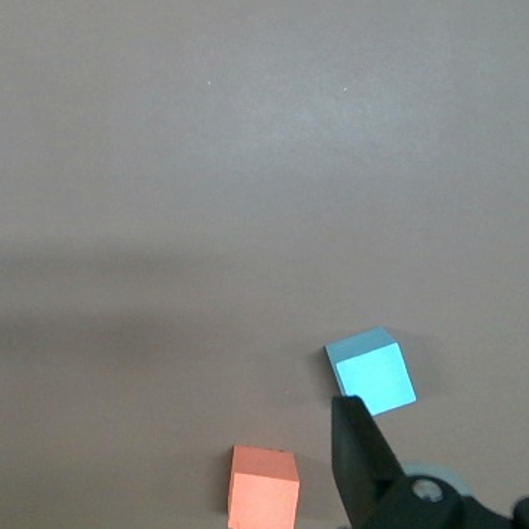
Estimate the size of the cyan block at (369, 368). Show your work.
True span ≈ 7.5 cm
Edges: (358, 334), (384, 410)
Span in pixels = √((384 − 358)² + (410 − 334)²) = 80 px
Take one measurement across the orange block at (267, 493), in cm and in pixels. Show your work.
True span ≈ 6.4 cm
Edges: (230, 488), (297, 497)
Span in pixels = √((297 − 230)² + (497 − 488)²) = 68 px
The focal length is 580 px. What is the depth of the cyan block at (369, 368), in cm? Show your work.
Depth = focal length × true span ÷ span in pixels = 580 × 7.5 ÷ 80 = 54.4 cm
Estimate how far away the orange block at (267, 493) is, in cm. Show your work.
Depth = focal length × true span ÷ span in pixels = 580 × 6.4 ÷ 68 = 54.6 cm
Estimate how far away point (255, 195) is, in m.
0.59
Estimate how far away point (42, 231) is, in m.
0.60
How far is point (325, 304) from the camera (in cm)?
59.1
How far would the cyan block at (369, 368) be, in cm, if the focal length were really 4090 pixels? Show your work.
Depth = focal length × true span ÷ span in pixels = 4090 × 7.5 ÷ 80 = 383.4 cm
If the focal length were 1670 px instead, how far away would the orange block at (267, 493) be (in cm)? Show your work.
Depth = focal length × true span ÷ span in pixels = 1670 × 6.4 ÷ 68 = 157.2 cm
